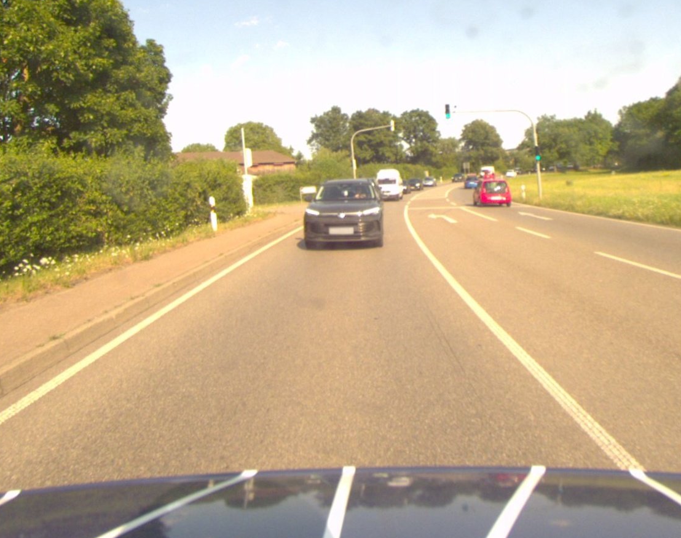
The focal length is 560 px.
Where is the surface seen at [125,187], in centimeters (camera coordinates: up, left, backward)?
(194, 499, -1295)

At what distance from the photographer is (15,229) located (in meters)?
9.20

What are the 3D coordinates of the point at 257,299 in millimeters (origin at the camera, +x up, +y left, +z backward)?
(-407, 1209, -8355)

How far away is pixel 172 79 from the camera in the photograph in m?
24.9

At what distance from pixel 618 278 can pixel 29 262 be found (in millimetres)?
9575

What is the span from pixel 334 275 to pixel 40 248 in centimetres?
503

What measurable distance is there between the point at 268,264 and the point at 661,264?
745 centimetres

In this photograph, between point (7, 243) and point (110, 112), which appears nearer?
point (7, 243)

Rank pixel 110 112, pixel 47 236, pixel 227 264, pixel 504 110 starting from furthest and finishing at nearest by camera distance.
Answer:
1. pixel 504 110
2. pixel 110 112
3. pixel 227 264
4. pixel 47 236

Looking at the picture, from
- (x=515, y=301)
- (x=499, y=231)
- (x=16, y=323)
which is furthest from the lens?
(x=499, y=231)

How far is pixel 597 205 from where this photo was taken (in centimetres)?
2208

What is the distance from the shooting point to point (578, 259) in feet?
35.8

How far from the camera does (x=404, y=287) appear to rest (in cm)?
892

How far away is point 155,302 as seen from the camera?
778 cm

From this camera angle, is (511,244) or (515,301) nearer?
(515,301)

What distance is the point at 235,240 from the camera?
15.6 metres

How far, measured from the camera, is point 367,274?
1021cm

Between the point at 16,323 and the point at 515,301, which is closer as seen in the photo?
the point at 16,323

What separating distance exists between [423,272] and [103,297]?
17.3 ft

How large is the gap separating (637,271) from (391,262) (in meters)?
4.50

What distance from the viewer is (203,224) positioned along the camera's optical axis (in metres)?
19.0

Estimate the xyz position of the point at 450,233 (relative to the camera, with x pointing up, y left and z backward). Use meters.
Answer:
(1.14, -3.34, -16.83)

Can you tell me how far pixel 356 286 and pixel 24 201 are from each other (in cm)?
574
